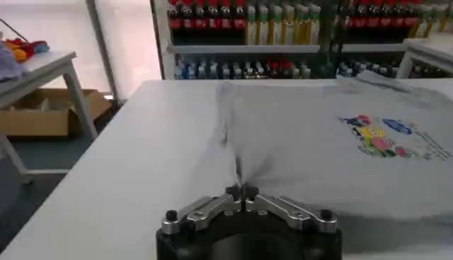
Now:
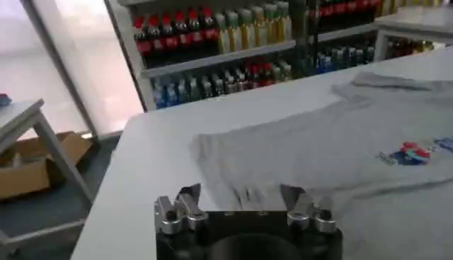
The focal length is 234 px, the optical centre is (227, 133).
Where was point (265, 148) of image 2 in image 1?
[245, 126]
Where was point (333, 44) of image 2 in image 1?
[358, 57]
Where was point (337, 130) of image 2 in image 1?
[313, 125]
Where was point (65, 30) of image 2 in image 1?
out of view
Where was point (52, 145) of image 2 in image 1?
[76, 94]
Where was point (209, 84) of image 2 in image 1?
[228, 71]
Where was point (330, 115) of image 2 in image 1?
[313, 112]
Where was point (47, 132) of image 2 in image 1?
[74, 83]
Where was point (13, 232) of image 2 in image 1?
[32, 166]
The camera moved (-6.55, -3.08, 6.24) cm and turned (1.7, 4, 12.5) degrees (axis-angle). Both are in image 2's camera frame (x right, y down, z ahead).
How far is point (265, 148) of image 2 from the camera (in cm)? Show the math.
Match in image 1: (245, 126)
Lens distortion: small
Corrected for the turn = (245, 126) rotated by (-1.7, -4, -12.5) degrees = (228, 131)
Disparity in x = 228 - 265 = -37 px
Pixels from centre = 228 - 227 = 1 px
Depth = (focal length * move right - pixels from centre * move ahead) / disparity = (234 * (-6.55) - 1 * 6.24) / (-37) = (-1532.7 - 6.24) / (-37) = -1538.94 / (-37) = 41.6 cm
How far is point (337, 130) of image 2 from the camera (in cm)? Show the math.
Match in image 1: (313, 125)
Lens distortion: small
Corrected for the turn = (313, 125) rotated by (-1.7, -4, -12.5) degrees = (292, 116)
Disparity in x = 292 - 337 = -45 px
Pixels from centre = 292 - 227 = 65 px
Depth = (focal length * move right - pixels from centre * move ahead) / disparity = (234 * (-6.55) - 65 * 6.24) / (-45) = (-1532.7 - 405.6) / (-45) = -1938.3 / (-45) = 43.1 cm
